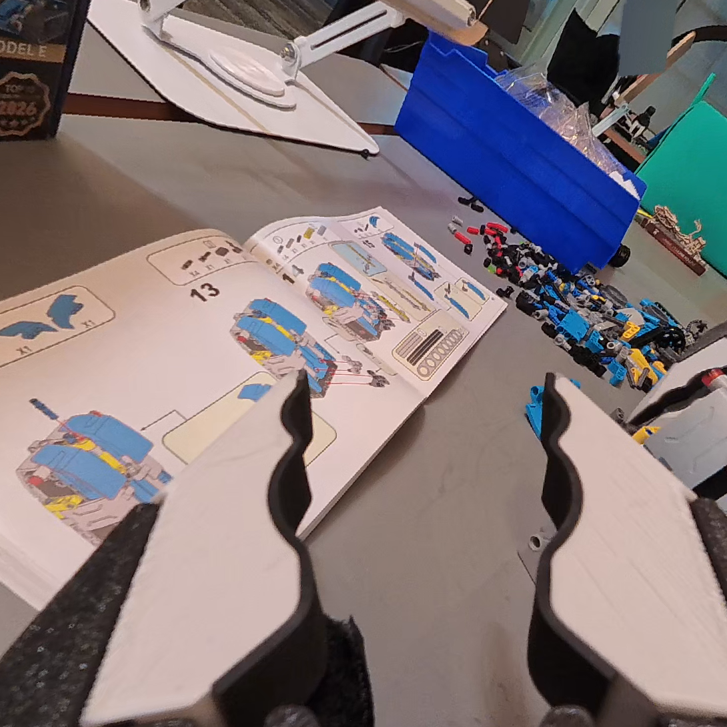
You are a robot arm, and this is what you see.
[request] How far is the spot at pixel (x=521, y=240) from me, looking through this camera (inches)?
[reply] 23.6 inches, roughly.
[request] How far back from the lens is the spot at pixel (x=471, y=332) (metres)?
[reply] Around 0.356 metres.
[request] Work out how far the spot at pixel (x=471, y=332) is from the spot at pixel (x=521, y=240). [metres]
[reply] They're about 0.289 metres apart.
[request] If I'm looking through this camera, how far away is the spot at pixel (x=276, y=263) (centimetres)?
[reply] Maybe 30.3 centimetres.
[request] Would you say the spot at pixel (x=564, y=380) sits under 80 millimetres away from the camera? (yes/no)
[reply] no
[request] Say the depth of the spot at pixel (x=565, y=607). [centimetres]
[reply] Roughly 6.6 centimetres.
